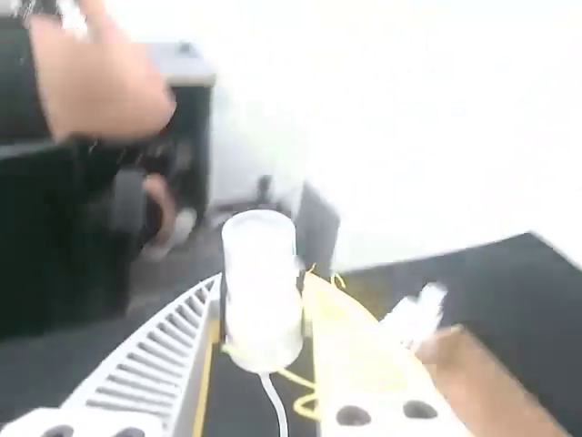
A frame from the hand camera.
The image puts the spot at pixel <397, 212> at a depth of 1063 millimeters.
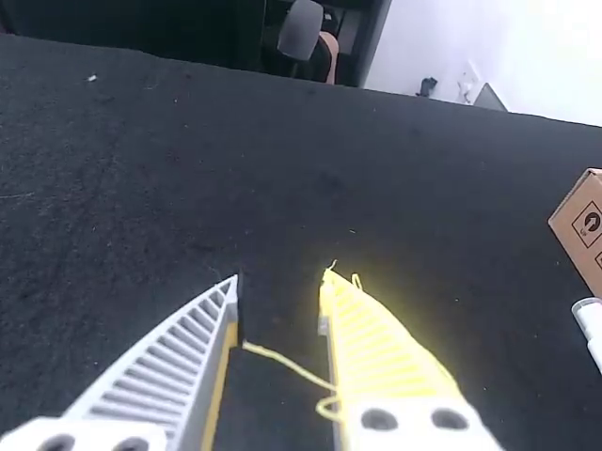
The image puts the spot at pixel <248, 157> at a depth of 321 millimeters.
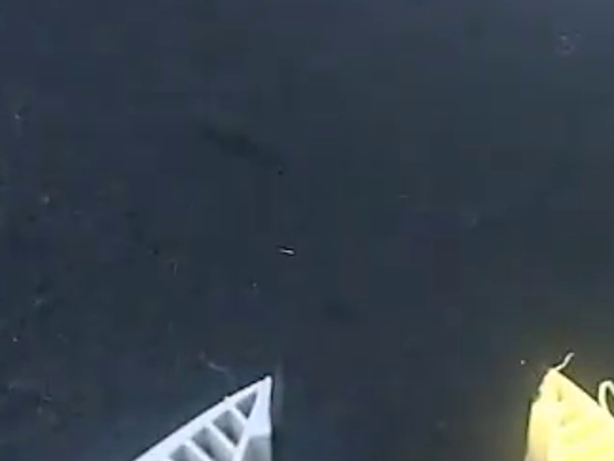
The image puts the spot at pixel <393, 397> at a depth of 237 millimeters.
